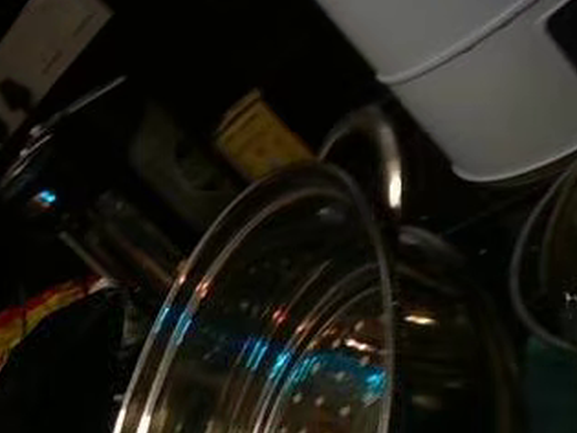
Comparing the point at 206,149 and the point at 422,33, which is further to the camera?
the point at 206,149

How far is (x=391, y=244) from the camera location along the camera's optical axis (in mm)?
194

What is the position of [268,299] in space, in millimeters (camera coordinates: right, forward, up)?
(-8, 299, -33)

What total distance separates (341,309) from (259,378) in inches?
1.93

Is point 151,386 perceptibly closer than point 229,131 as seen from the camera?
Yes

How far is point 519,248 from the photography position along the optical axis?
0.932ft

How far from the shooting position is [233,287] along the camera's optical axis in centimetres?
30.2

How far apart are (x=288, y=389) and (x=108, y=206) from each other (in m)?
0.400

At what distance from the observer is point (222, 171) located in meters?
0.733

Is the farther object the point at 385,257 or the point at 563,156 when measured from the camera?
the point at 563,156

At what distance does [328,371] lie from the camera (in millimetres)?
280

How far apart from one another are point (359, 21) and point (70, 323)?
0.442 meters

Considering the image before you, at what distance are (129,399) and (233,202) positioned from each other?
0.296 feet

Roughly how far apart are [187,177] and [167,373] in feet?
1.325

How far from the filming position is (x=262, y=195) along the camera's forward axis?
0.934ft

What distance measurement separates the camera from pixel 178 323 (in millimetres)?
308

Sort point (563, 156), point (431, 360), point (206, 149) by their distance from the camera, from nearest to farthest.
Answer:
point (431, 360) < point (563, 156) < point (206, 149)

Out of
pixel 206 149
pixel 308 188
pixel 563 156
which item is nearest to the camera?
pixel 308 188

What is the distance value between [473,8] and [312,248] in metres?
0.235

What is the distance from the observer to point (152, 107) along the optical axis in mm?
695

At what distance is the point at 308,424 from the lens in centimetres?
28.2

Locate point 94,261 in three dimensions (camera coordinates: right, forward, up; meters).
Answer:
(-0.173, 0.660, -0.039)

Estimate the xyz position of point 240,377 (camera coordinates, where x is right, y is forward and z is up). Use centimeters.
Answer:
(-2.0, 30.3, -6.5)
